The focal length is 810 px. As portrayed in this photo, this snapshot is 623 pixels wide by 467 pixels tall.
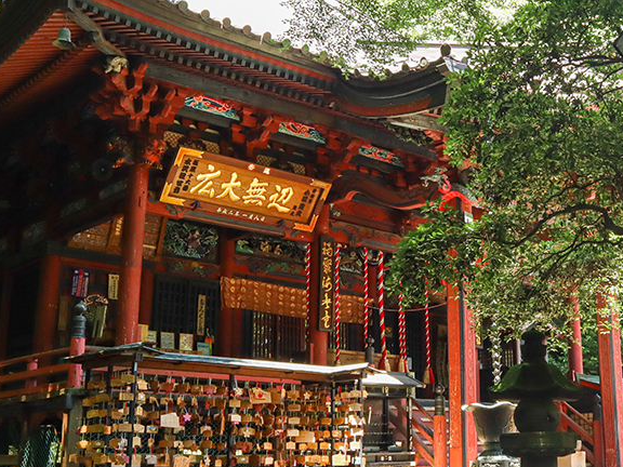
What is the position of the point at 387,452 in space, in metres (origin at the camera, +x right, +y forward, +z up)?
(1.11, 11.73, -3.14)

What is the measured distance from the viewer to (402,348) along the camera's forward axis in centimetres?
1702

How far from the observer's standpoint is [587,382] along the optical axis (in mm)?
15182

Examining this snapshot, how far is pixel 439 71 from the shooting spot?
10.1 m

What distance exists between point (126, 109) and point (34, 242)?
4333mm

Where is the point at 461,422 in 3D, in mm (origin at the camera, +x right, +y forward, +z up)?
(1966, 10575, -2471)

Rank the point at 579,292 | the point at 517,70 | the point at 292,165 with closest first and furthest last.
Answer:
1. the point at 517,70
2. the point at 579,292
3. the point at 292,165

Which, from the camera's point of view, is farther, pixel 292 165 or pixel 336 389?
pixel 292 165

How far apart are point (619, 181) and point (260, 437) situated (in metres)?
5.50

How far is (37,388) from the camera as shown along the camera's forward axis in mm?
10307

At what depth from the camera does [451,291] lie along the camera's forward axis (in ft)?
35.4

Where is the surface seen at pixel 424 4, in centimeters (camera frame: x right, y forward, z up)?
(102, 721, 208)

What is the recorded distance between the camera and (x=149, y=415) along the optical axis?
9.22 meters

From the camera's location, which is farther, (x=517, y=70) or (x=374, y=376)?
(x=374, y=376)

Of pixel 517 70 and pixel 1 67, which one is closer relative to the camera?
pixel 517 70

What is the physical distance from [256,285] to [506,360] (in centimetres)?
689

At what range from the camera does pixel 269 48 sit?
10.6 meters

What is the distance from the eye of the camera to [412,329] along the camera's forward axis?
18.5 meters

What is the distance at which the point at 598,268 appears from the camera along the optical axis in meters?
8.14

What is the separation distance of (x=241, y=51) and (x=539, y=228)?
4908 mm

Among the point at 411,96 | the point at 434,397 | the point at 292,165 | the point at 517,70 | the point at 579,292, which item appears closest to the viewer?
the point at 517,70

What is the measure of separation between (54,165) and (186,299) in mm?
3114

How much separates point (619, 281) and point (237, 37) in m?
5.54
